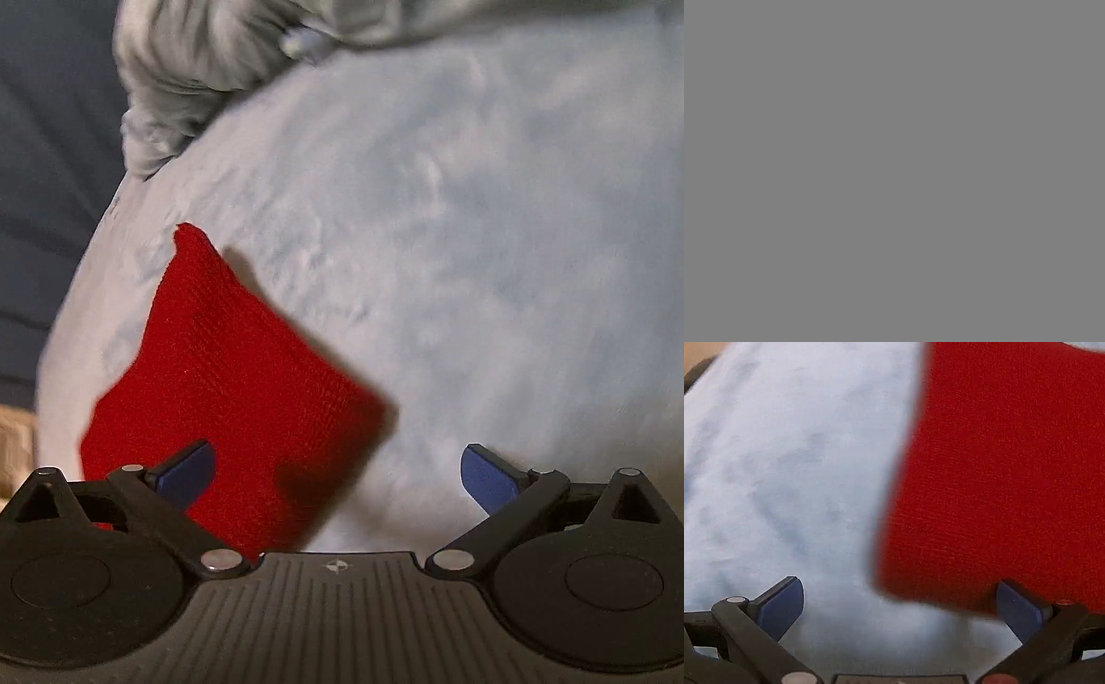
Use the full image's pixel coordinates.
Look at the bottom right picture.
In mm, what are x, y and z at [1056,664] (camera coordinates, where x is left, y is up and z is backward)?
(-38, -36, -67)

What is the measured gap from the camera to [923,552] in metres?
0.174

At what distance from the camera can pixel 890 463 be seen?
236 mm

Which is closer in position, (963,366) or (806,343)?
(963,366)

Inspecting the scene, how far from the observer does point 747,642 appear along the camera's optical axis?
73 millimetres

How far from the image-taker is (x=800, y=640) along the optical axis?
18.0cm

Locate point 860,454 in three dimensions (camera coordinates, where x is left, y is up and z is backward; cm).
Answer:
(2.4, 4.1, -23.8)

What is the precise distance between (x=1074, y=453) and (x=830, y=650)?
19.5cm

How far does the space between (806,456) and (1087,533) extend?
0.629ft

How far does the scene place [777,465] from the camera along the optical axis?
0.230 meters

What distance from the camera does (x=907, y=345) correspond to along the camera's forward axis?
29.9cm

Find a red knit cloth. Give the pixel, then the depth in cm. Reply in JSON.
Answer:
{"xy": [1071, 477], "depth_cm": 19.0}

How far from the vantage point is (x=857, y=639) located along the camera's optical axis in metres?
0.182

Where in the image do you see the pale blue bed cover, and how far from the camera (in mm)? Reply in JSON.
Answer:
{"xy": [773, 432], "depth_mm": 243}

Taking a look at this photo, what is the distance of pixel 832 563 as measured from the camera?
20.1 centimetres

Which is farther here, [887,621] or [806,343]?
[806,343]

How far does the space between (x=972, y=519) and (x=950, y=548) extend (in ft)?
0.066

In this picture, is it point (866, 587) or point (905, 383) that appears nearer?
point (866, 587)

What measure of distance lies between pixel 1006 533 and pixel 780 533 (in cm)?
13.6
